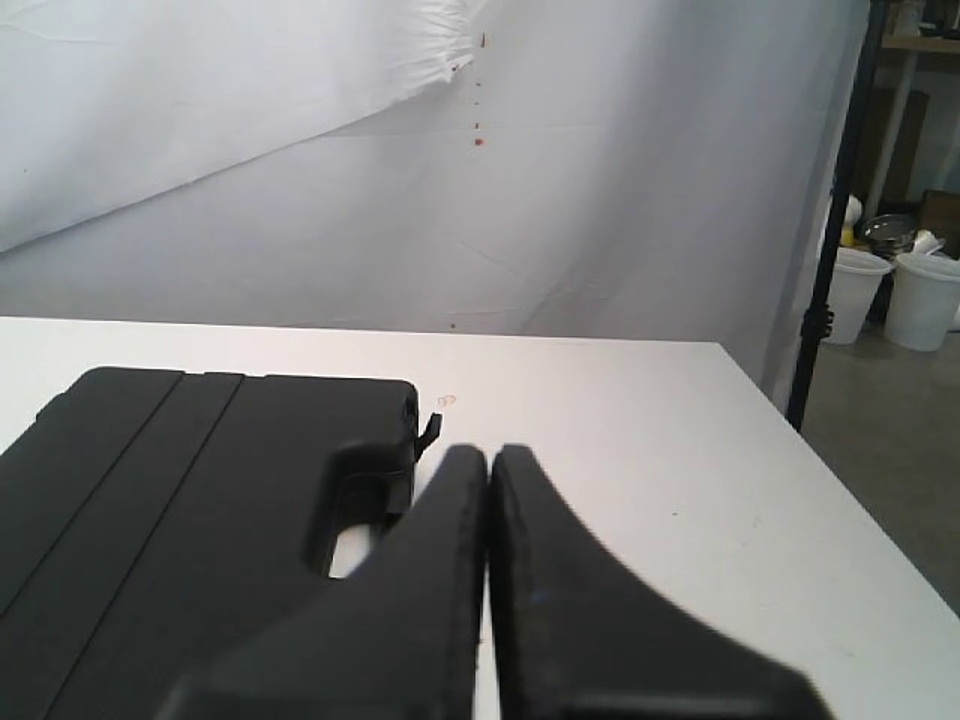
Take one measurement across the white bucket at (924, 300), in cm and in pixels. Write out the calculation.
Real size ≈ 32.2 cm
Edges: (916, 350), (931, 256)
Size in the image = √((931 - 916)² + (350 - 256)²) = 95 px
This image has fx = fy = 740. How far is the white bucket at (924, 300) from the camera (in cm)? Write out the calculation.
Distance = focal length × real size / size in the image = 740 × 32.2 / 95 = 250.8 cm
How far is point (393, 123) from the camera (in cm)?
89.7
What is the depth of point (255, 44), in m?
0.843
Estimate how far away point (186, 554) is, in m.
0.337
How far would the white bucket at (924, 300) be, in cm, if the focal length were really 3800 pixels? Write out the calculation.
Distance = focal length × real size / size in the image = 3800 × 32.2 / 95 = 1288.0 cm
